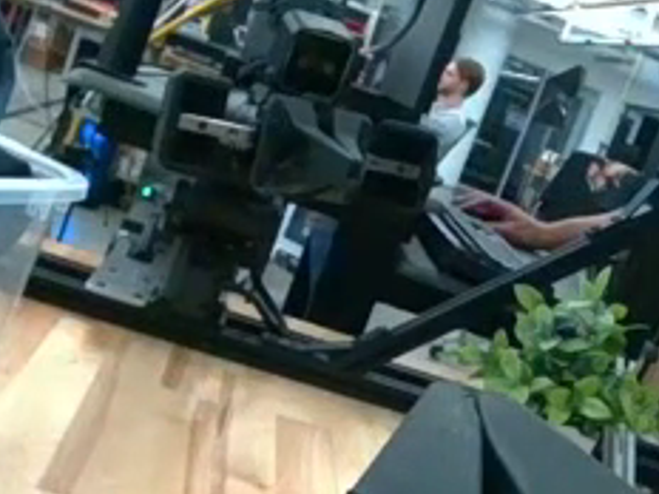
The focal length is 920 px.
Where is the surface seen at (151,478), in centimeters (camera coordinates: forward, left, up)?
(45.5, 8.6, -11.4)

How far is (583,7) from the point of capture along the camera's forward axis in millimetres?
3786

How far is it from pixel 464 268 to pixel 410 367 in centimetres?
14.5

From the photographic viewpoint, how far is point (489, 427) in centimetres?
9.1

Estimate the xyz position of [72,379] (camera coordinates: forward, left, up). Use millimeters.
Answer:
(522, 142, -74)

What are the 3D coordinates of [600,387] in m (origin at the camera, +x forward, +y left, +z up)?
(0.723, -0.219, -0.113)

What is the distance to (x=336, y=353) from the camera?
0.68 metres

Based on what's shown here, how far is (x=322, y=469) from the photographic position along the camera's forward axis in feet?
1.70

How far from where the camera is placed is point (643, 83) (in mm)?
3698

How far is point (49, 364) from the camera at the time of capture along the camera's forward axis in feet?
1.74

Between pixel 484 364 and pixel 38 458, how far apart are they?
0.40 meters

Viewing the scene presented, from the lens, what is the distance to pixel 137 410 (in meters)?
0.52

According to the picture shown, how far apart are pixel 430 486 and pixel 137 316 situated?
57.5 centimetres

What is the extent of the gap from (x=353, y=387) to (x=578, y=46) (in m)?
3.44

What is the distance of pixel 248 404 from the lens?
0.56 m

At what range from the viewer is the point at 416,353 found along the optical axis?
744mm
